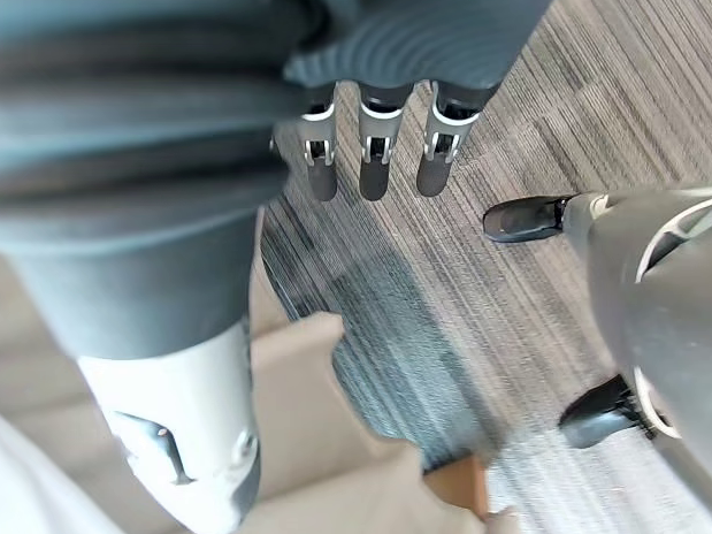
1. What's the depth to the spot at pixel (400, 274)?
64.2 centimeters
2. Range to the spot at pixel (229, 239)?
6.5 centimeters
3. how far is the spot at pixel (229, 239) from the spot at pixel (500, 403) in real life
66.2 centimeters
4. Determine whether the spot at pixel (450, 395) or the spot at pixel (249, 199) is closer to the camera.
the spot at pixel (249, 199)
